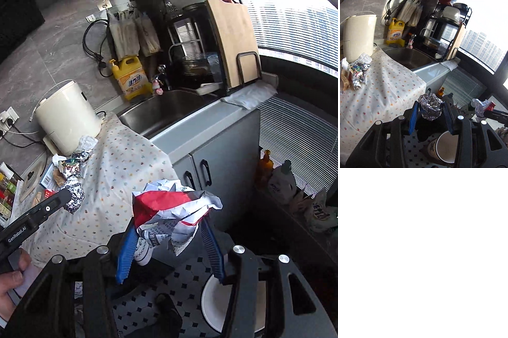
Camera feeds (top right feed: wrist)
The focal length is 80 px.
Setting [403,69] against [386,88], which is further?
[403,69]

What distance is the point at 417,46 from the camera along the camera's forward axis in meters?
0.661

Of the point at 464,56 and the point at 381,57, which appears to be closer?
the point at 381,57

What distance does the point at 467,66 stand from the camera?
68.5 centimetres

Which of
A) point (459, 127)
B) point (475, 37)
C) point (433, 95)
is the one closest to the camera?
point (459, 127)

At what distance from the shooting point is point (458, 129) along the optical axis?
63mm

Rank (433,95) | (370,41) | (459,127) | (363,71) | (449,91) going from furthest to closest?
(449,91) → (370,41) → (363,71) → (433,95) → (459,127)

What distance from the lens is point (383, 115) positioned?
0.206 metres

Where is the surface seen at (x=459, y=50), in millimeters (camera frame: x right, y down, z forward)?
(352, -343, 701)

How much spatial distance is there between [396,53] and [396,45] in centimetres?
7.3

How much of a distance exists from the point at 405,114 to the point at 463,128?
0.065m

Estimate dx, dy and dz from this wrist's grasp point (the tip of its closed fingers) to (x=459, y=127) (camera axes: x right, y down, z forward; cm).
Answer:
(2.3, 1.0, -6.6)

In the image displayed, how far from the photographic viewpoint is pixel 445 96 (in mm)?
880

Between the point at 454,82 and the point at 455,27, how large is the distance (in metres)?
0.579

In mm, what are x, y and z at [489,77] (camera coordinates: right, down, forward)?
(626, -64, 573)

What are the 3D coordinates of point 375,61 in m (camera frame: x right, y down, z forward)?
(-0.256, -0.115, 0.352)

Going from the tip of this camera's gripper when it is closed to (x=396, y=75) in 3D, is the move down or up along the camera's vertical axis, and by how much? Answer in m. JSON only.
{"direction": "up", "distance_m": 0.067}

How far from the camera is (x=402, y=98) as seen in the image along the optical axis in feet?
0.860

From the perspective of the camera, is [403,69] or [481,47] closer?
[403,69]

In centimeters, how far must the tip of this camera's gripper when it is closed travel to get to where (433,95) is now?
1.4

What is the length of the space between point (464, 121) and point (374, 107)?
23.5 centimetres

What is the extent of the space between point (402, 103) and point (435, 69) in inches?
12.16

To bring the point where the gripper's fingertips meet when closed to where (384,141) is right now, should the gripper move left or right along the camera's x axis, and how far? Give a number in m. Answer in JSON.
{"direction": "left", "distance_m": 0.050}

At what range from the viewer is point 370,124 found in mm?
169

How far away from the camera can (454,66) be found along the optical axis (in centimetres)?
62.0

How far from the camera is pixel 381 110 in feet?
0.666

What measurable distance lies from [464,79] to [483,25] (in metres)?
0.625
